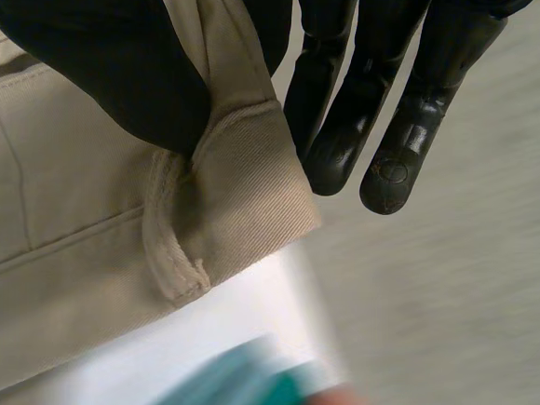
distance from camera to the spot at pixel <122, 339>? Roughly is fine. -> 32 cm
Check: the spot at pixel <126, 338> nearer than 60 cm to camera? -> Yes
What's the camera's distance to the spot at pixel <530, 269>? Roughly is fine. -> 50 cm
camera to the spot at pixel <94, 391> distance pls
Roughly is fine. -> 28 cm
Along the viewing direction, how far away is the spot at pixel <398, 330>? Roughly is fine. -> 58 cm
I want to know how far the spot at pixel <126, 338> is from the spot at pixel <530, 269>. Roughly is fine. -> 52 cm
